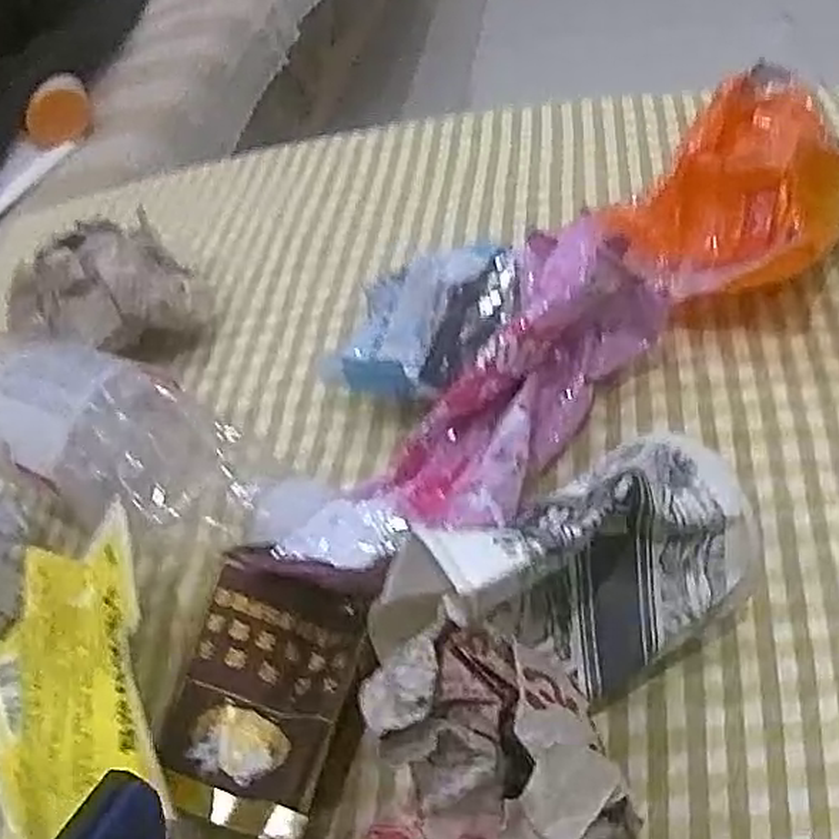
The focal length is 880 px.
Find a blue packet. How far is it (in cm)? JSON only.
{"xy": [413, 338], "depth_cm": 26.8}
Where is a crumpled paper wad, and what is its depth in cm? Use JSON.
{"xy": [498, 824], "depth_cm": 16.7}
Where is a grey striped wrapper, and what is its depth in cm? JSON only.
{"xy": [629, 567], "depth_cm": 21.0}
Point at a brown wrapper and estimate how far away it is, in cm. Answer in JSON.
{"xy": [263, 709], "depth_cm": 21.0}
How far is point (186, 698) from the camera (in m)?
0.212
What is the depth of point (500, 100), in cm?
130.8
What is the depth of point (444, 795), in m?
0.172
